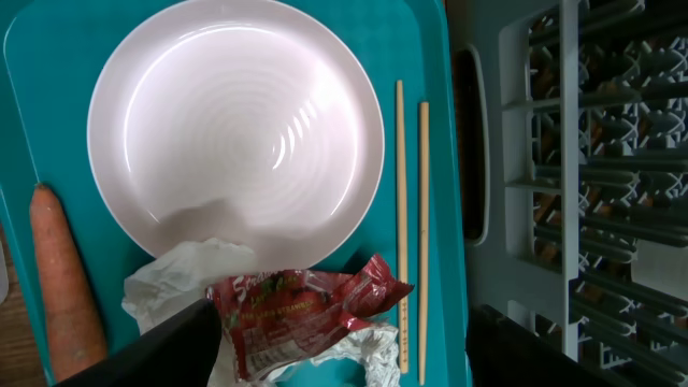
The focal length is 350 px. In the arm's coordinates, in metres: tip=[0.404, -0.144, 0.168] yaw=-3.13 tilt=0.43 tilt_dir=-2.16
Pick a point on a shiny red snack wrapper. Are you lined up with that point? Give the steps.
Shiny red snack wrapper: pixel (292, 311)
Going straight down, the gripper lands at: (286, 217)
Offset right in the picture ≈ 0.001 m
Offset up in the picture ≈ -0.058 m
Picture right, in the arm's axes = (cos(yaw), sin(yaw)) = (cos(-3.13), sin(-3.13)) = (-1.000, -0.012)
Picture up, in the arm's axes = (-sin(yaw), cos(yaw)) = (0.012, -1.000)
Move = offset right × picture right + offset up × picture up = 0.001 × (-1.000, -0.012) + (-0.058) × (0.012, -1.000) = (-0.002, 0.058) m
Target = tip + move = (0.404, -0.144) + (-0.002, 0.058) = (0.402, -0.086) m
Distance to move = √((-0.002)² + 0.058²) = 0.058 m
Lined up (within 0.02 m)? 0.058 ≥ 0.02, so no
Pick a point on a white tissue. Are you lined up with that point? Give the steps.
White tissue: pixel (168, 284)
Going straight down, the gripper lands at: (286, 217)
Offset right in the picture ≈ -0.076 m
Offset up in the picture ≈ -0.036 m
Picture right, in the arm's axes = (cos(yaw), sin(yaw)) = (cos(-3.13), sin(-3.13)) = (-1.000, -0.012)
Picture up, in the arm's axes = (-sin(yaw), cos(yaw)) = (0.012, -1.000)
Move = offset right × picture right + offset up × picture up = -0.076 × (-1.000, -0.012) + (-0.036) × (0.012, -1.000) = (0.076, 0.037) m
Target = tip + move = (0.404, -0.144) + (0.076, 0.037) = (0.480, -0.107) m
Distance to move = √(0.076² + 0.037²) = 0.085 m
Lined up (within 0.02 m)? 0.085 ≥ 0.02, so no
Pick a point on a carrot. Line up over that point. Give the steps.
Carrot: pixel (77, 345)
Going straight down, the gripper lands at: (286, 217)
Offset right in the picture ≈ -0.129 m
Offset up in the picture ≈ -0.072 m
Picture right, in the arm's axes = (cos(yaw), sin(yaw)) = (cos(-3.13), sin(-3.13)) = (-1.000, -0.012)
Picture up, in the arm's axes = (-sin(yaw), cos(yaw)) = (0.012, -1.000)
Move = offset right × picture right + offset up × picture up = -0.129 × (-1.000, -0.012) + (-0.072) × (0.012, -1.000) = (0.128, 0.074) m
Target = tip + move = (0.404, -0.144) + (0.128, 0.074) = (0.532, -0.070) m
Distance to move = √(0.128² + 0.074²) = 0.148 m
Lined up before the move (within 0.02 m)? 0.148 ≥ 0.02, so no
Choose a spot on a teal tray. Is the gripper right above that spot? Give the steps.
Teal tray: pixel (66, 32)
Going straight down, the gripper lands at: (286, 217)
Offset right in the picture ≈ -0.133 m
Offset up in the picture ≈ 0.119 m
Picture right, in the arm's axes = (cos(yaw), sin(yaw)) = (cos(-3.13), sin(-3.13)) = (-1.000, -0.012)
Picture up, in the arm's axes = (-sin(yaw), cos(yaw)) = (0.012, -1.000)
Move = offset right × picture right + offset up × picture up = -0.133 × (-1.000, -0.012) + 0.119 × (0.012, -1.000) = (0.134, -0.117) m
Target = tip + move = (0.404, -0.144) + (0.134, -0.117) = (0.538, -0.261) m
Distance to move = √(0.134² + (-0.117)²) = 0.178 m
Lined up (within 0.02 m)? 0.178 ≥ 0.02, so no
